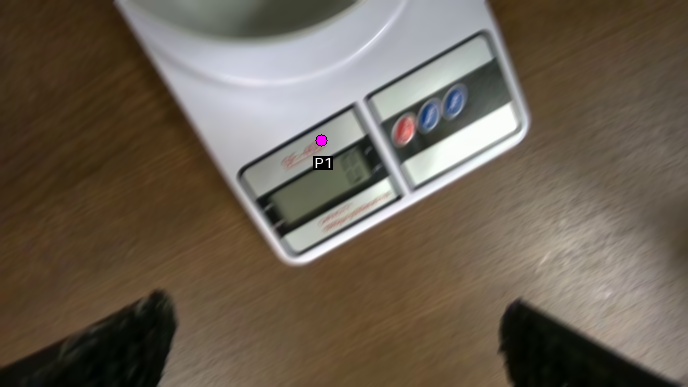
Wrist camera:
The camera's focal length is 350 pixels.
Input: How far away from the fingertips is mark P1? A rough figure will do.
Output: 0.10m
